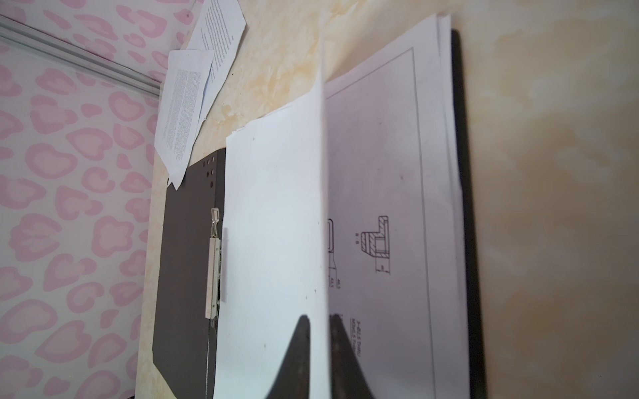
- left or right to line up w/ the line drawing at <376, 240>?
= right
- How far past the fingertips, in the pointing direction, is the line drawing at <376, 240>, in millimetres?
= 40
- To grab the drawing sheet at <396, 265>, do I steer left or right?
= right
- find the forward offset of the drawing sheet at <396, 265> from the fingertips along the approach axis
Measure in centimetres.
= 2.8
